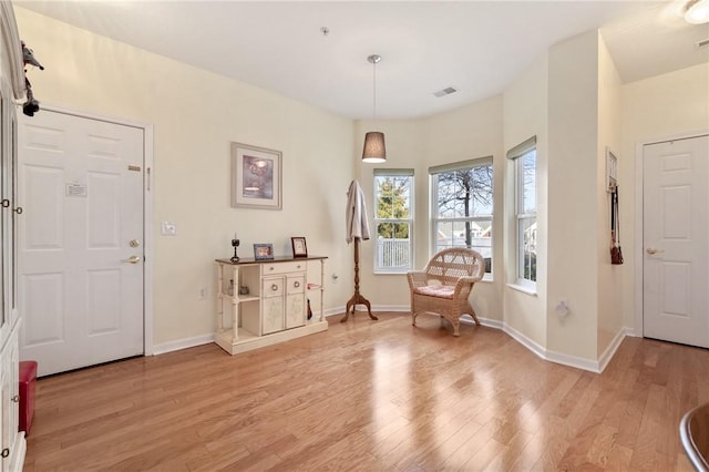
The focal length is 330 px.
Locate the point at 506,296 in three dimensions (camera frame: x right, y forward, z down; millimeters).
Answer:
(1747, 3795, 692)

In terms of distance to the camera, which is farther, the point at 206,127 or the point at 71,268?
the point at 206,127

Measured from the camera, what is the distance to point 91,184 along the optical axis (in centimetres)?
273

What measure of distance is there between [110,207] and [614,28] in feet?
14.5

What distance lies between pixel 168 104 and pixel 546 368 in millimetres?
4096

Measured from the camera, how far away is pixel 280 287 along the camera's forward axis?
11.2ft

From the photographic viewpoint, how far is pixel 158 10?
246 centimetres

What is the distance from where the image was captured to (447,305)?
12.1 feet

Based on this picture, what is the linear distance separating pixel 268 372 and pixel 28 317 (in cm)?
182

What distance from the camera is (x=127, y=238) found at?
2.91 m

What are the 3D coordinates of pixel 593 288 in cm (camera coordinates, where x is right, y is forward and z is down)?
(197, 274, 44)

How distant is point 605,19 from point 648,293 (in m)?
2.75

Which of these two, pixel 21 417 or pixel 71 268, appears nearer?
pixel 21 417

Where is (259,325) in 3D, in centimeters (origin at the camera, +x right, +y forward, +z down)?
(-94, 329, 89)

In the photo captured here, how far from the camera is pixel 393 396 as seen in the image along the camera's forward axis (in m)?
2.27

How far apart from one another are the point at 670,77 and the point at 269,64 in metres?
4.04

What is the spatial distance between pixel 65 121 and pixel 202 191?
1.13 metres

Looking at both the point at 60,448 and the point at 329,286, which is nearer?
the point at 60,448

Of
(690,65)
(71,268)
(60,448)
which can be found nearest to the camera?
(60,448)

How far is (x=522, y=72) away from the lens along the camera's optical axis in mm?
3381

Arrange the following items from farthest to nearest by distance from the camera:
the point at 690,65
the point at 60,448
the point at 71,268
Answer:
the point at 690,65 → the point at 71,268 → the point at 60,448

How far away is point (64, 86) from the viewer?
103 inches

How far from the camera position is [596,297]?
2.73 metres
